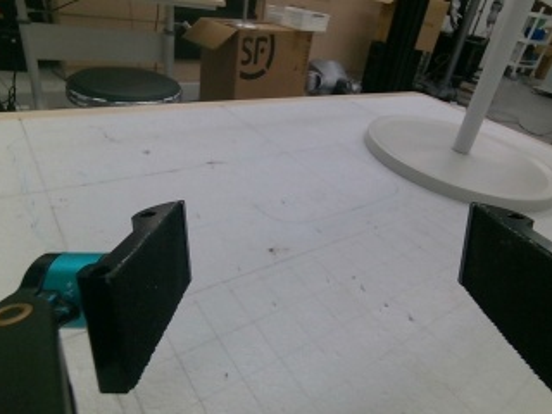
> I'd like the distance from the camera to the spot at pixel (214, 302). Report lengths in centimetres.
19.5 centimetres
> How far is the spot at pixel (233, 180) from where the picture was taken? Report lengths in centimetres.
30.7 centimetres
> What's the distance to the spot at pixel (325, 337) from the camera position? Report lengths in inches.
7.3 inches
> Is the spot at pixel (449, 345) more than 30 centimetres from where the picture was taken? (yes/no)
no
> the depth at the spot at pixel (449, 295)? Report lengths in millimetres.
224 millimetres
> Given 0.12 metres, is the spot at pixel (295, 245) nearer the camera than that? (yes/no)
no
